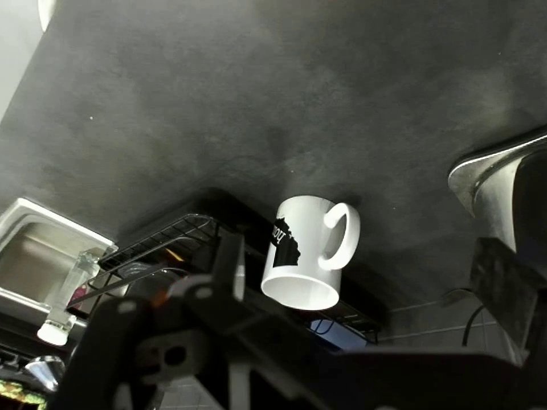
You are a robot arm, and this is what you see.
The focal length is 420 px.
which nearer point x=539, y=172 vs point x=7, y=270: point x=539, y=172
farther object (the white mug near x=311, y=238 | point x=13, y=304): point x=13, y=304
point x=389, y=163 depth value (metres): 0.425
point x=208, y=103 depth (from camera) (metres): 0.404
